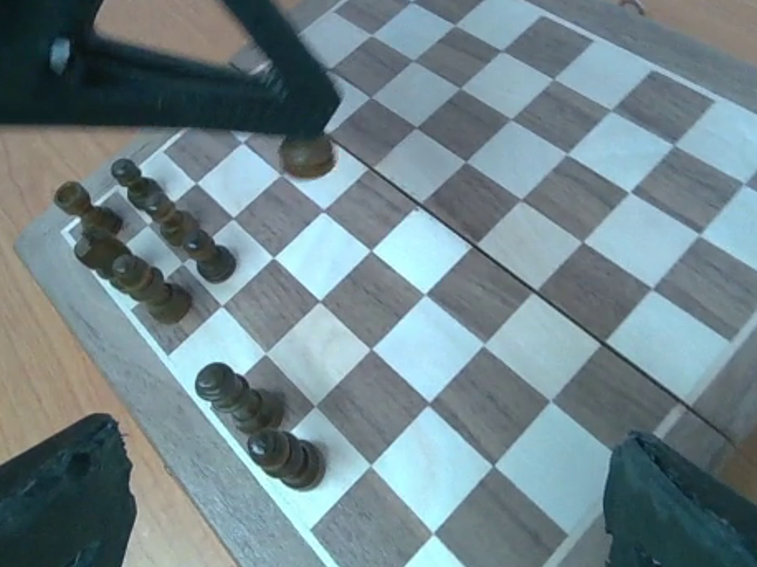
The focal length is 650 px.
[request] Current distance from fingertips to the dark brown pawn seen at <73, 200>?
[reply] 227 mm
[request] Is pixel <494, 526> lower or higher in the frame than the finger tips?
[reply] lower
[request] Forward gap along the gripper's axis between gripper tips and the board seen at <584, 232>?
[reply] 156 mm
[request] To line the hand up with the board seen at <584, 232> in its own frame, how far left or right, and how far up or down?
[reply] right by 82 mm, down by 45 mm
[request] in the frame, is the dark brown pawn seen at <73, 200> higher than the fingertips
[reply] yes
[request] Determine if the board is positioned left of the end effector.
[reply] no
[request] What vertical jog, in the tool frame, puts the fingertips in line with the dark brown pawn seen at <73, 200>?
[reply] down by 45 mm
